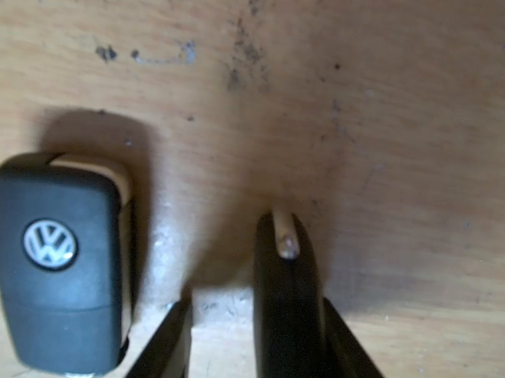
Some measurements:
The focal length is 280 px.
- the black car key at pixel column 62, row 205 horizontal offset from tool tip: left by 4.4 centimetres
